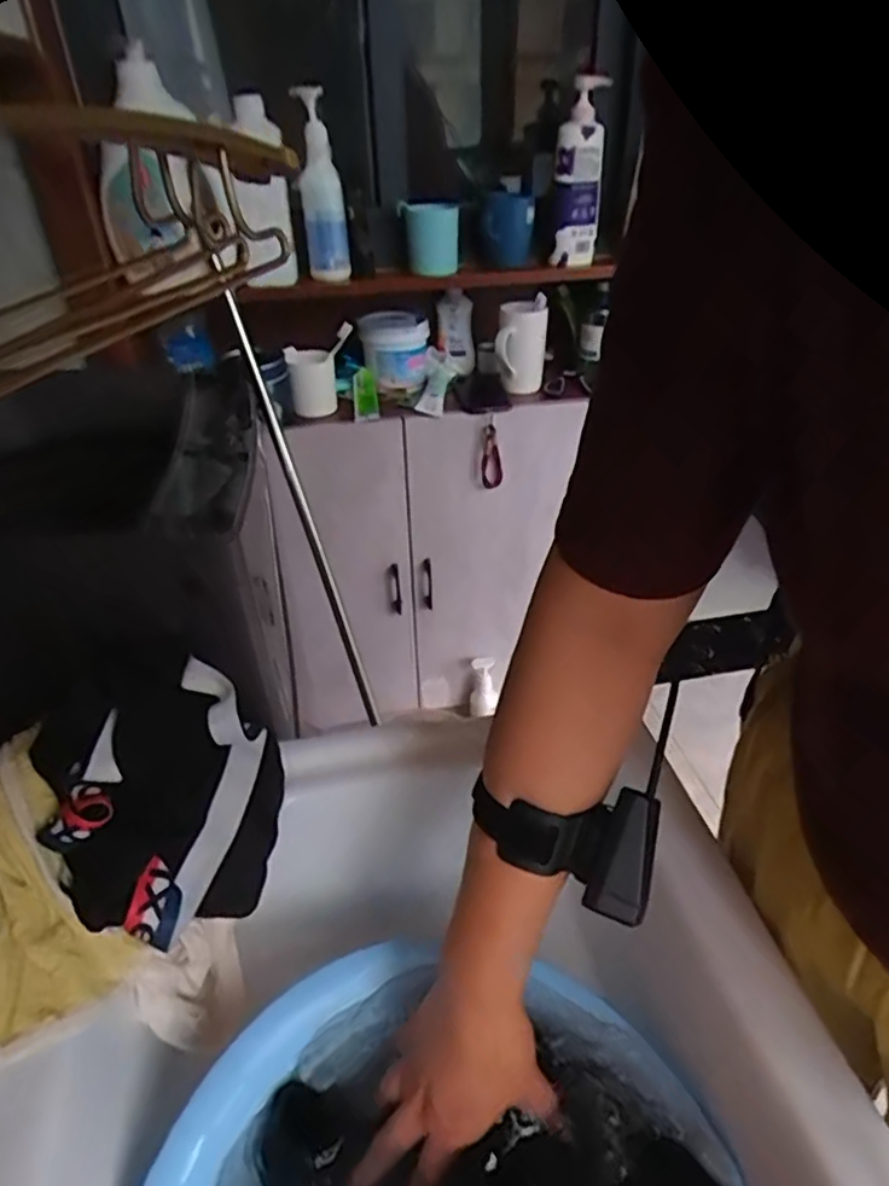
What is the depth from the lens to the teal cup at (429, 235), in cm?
111.1
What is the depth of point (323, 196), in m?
1.010
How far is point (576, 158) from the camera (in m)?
1.057
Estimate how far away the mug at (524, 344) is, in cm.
123.7
